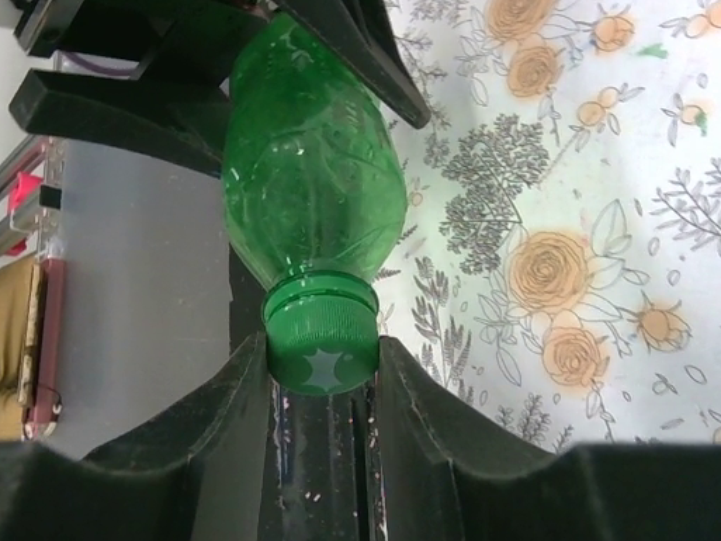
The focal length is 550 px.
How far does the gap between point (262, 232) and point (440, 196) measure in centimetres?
17.6

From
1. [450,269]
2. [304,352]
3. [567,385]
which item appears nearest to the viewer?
[304,352]

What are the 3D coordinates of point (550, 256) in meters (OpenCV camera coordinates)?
(0.090, -0.007, 0.268)

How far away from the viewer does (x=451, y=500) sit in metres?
0.045

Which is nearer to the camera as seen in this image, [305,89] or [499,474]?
[499,474]

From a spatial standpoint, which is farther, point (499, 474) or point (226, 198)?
point (226, 198)

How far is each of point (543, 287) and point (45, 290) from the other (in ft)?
1.974

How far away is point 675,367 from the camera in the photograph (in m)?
0.227

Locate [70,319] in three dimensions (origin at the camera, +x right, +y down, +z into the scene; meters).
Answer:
(-0.344, 0.058, 0.634)

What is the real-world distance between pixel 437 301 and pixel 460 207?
53 millimetres

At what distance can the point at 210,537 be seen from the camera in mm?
59

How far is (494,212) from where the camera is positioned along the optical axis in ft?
0.957

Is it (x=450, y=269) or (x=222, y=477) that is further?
(x=450, y=269)

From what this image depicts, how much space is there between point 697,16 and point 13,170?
91.0cm

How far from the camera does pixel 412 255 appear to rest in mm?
321

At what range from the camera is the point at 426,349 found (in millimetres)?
305

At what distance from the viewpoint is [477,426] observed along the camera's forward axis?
8.7 cm

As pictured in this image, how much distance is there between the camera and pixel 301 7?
0.580ft

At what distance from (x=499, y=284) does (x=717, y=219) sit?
0.096 m

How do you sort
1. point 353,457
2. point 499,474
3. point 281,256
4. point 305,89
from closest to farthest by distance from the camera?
1. point 499,474
2. point 281,256
3. point 305,89
4. point 353,457

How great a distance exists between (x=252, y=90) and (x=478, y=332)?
6.53 inches

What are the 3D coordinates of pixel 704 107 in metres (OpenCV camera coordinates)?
(0.143, -0.068, 0.236)

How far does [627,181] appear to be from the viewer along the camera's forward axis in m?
0.251
